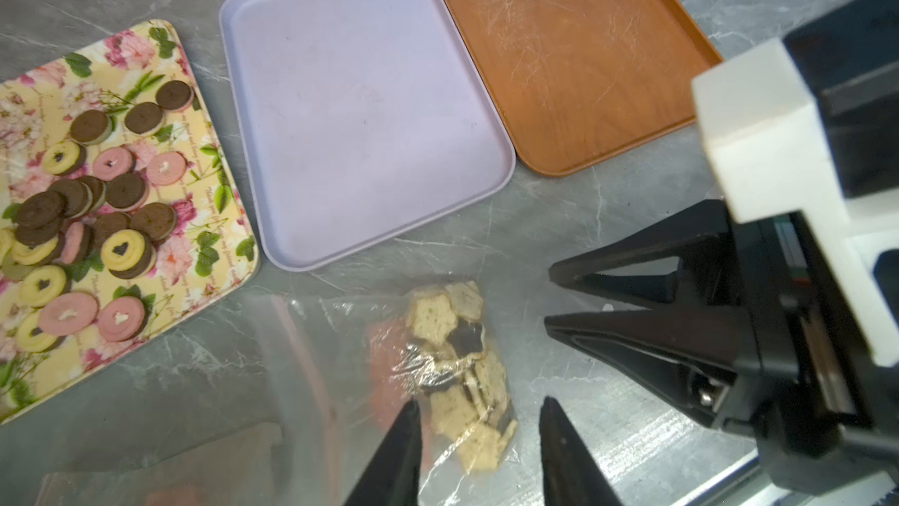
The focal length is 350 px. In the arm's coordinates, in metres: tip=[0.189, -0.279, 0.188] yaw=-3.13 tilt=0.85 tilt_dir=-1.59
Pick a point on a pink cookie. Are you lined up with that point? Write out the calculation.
Pink cookie: at (121, 318)
Spot straight below the gripper: (475, 389)
Offset right in the picture ≈ -0.267 m
Offset up in the picture ≈ 0.046 m
Picture right, in the arm's axes = (cos(yaw), sin(yaw)) = (cos(-3.13), sin(-3.13)) = (-1.000, -0.012)
Picture up, in the arm's axes = (-sin(yaw), cos(yaw)) = (0.012, -1.000)
Move = offset right × picture right + offset up × picture up = -0.267 × (-1.000, -0.012) + 0.046 × (0.012, -1.000) = (0.268, -0.043) m
New position = tip + move = (0.189, -0.279) + (0.268, -0.043) = (0.457, -0.322) m
Length of the move = √(0.268² + (-0.043)²) = 0.271 m
Lined up (within 0.02 m)? 0.271 ≥ 0.02, so no
